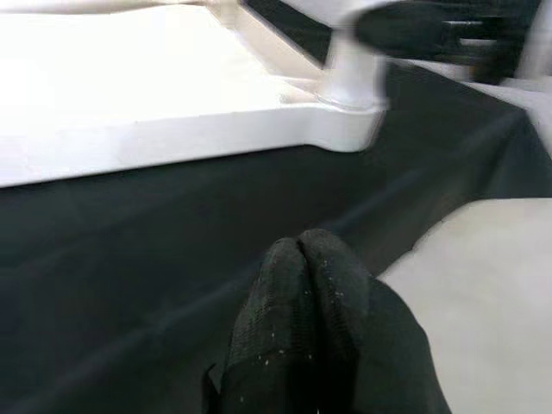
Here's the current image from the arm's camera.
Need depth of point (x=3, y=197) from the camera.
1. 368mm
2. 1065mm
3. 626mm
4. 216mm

4

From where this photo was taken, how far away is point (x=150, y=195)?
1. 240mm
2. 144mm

1

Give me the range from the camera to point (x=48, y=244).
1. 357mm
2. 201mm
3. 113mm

2

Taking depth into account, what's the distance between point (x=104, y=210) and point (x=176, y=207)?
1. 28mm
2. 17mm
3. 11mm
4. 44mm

4

